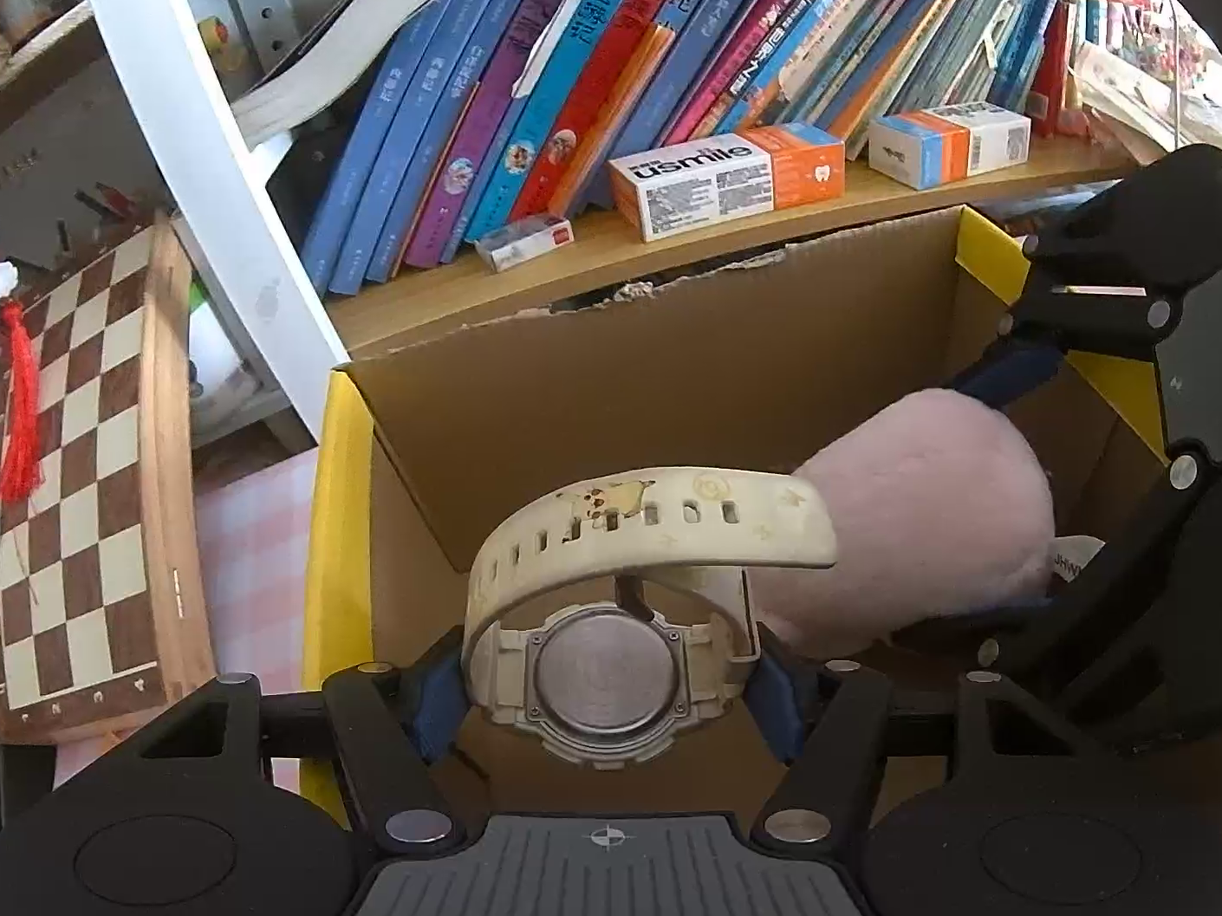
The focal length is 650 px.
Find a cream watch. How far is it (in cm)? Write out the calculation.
Location: (607, 678)
Edges: (521, 510), (750, 672)
Span in pixels = √((750 − 521)² + (672 − 510)²) = 281 px
Physical span ≈ 5.4 cm
Depth = focal length × physical span ÷ span in pixels = 650 × 5.4 ÷ 281 = 12.5 cm
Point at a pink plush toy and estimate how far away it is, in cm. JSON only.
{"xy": [939, 497], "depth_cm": 15.3}
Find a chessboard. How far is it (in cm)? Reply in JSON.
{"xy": [100, 634], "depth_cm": 21.5}
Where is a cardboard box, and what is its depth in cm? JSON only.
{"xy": [674, 189], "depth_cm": 34.9}
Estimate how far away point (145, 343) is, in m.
0.264
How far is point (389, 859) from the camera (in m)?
0.055
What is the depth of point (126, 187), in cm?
41.1
